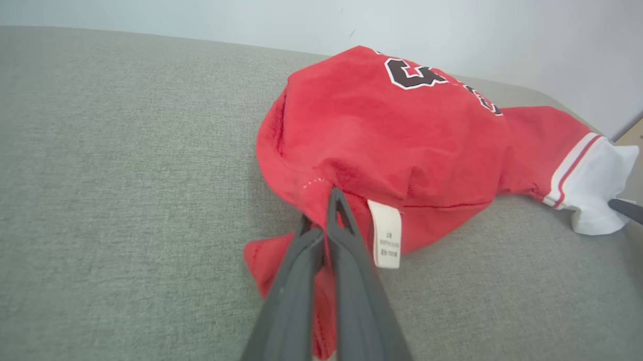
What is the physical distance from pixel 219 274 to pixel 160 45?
293 millimetres

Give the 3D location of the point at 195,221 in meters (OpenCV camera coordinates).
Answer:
(-0.075, 0.025, 0.148)

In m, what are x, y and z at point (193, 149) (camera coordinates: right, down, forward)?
(-0.092, -0.022, 0.182)

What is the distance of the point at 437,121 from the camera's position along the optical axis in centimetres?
20.3

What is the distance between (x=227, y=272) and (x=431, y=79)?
0.24 metres

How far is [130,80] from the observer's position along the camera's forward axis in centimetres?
22.5

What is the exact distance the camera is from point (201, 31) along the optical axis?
18.49 inches

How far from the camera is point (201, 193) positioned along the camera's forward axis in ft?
0.53

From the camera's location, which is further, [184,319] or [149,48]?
[149,48]

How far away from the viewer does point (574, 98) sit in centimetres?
76.3

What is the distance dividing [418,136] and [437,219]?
2.57 inches

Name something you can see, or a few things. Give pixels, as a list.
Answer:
- white label (387, 232)

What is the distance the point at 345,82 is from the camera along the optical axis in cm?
21.7

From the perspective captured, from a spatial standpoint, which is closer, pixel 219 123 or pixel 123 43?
pixel 219 123

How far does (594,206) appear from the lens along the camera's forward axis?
0.709ft

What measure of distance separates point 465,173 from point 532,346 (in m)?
0.12

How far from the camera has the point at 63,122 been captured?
176mm
